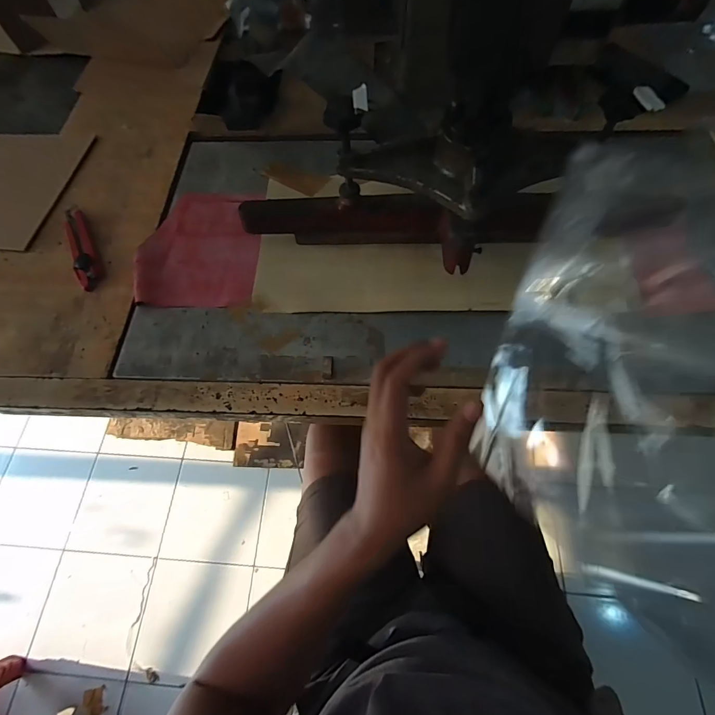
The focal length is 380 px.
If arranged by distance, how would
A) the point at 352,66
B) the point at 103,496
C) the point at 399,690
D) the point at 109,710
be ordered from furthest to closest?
the point at 103,496 → the point at 109,710 → the point at 352,66 → the point at 399,690

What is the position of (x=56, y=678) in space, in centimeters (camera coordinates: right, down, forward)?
(-85.5, 91.2, 101.9)

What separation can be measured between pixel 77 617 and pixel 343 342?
1.319 m

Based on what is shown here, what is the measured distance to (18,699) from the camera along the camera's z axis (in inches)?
39.56

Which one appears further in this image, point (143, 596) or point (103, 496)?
point (103, 496)

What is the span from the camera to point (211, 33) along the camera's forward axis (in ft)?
2.374

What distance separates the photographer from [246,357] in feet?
1.378

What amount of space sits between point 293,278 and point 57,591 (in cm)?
134.0

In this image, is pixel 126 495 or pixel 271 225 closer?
pixel 271 225

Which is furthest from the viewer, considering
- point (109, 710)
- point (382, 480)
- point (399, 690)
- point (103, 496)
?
point (103, 496)

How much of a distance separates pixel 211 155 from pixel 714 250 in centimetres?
73.7

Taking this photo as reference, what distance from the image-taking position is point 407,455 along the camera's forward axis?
276mm

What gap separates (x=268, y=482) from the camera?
1.238m

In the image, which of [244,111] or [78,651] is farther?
[78,651]

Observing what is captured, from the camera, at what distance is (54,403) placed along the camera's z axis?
397 mm

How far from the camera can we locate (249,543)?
1.169 metres

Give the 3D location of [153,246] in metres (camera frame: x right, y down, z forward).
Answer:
(-0.269, -0.145, 0.490)

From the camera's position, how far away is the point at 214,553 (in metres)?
1.162

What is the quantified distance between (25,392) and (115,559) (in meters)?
1.056

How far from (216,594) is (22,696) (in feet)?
1.882

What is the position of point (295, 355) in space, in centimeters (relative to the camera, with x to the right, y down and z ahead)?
(-7.1, -0.1, 41.7)

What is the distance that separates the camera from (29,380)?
1.352 ft

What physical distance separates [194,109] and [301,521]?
0.715 meters
